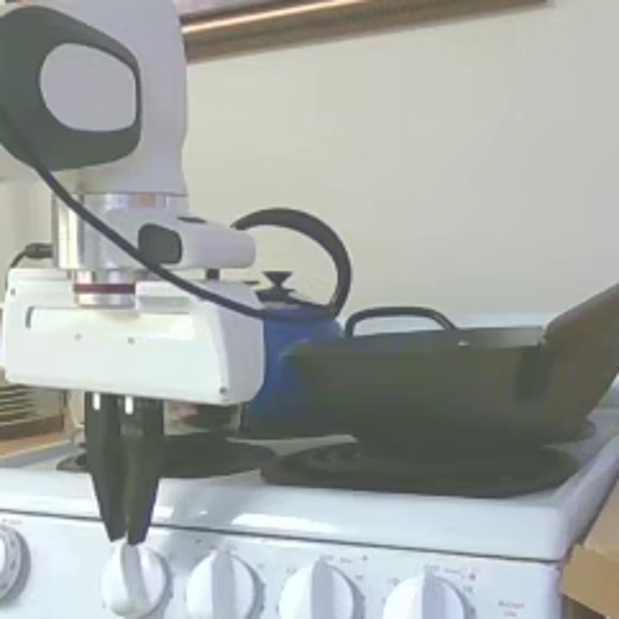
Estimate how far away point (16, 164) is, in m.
0.539
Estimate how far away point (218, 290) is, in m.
0.585
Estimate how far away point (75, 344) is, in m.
0.656
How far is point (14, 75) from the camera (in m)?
0.514
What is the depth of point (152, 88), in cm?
60.0
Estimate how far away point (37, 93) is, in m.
0.519
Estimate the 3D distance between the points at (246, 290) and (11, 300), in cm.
17.8
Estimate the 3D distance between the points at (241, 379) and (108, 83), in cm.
18.1
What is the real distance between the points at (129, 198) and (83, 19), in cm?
10.2
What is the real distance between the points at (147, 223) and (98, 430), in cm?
14.6
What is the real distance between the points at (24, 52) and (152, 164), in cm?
11.5
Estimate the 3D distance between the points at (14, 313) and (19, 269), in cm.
3.4
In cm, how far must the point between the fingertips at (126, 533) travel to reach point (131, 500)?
3.2
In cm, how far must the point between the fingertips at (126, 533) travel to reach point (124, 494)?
3.2
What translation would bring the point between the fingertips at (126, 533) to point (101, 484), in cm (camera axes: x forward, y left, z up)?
-0.6, 1.6, 3.3
